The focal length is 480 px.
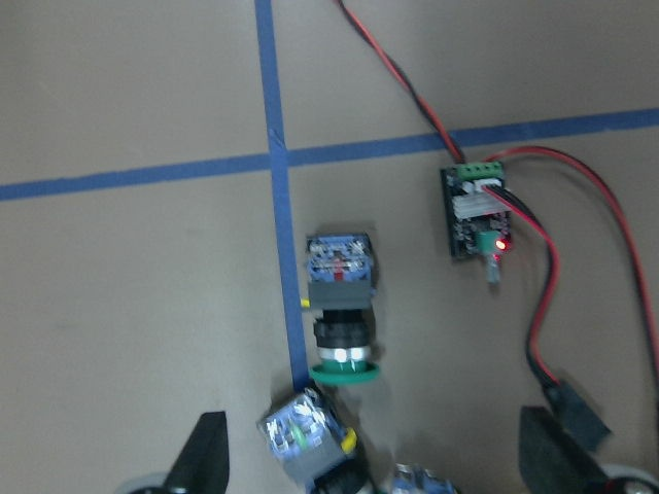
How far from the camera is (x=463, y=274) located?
0.271 meters

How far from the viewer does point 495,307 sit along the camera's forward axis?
269 millimetres

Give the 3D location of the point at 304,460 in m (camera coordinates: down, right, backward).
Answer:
(0.111, -0.015, -0.251)

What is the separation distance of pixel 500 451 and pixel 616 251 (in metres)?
0.129

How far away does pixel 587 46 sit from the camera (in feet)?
0.858

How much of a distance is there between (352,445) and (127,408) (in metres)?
0.141

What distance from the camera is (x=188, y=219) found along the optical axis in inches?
11.22

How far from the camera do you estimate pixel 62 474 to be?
0.297 meters

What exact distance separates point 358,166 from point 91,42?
180 mm

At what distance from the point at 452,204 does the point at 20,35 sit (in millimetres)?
282

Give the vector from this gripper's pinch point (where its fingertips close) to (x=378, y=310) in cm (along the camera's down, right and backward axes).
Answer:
(-2.2, 1.4, -11.5)

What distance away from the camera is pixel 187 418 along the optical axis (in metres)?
0.288

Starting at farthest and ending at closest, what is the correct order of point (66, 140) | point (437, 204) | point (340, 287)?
point (66, 140) → point (437, 204) → point (340, 287)

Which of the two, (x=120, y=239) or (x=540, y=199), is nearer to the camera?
(x=540, y=199)

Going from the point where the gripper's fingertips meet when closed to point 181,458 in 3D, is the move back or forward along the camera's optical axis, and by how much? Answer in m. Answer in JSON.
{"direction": "back", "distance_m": 0.041}

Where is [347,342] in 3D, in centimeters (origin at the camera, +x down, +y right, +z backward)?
(4.8, 0.8, -24.6)

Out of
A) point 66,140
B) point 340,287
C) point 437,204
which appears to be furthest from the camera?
point 66,140

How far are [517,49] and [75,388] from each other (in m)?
0.329

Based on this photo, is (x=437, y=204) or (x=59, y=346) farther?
(x=59, y=346)

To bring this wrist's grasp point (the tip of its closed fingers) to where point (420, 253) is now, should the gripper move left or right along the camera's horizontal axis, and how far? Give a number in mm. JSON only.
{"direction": "right", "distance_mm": 38}

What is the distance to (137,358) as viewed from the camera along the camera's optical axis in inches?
11.43

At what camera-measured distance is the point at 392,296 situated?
0.901 feet

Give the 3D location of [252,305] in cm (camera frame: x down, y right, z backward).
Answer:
(3.3, -4.7, -28.2)

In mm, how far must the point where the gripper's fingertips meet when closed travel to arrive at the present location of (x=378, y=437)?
129

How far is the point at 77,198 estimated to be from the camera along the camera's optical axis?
0.957 feet

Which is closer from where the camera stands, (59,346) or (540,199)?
(540,199)

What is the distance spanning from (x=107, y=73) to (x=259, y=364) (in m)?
0.198
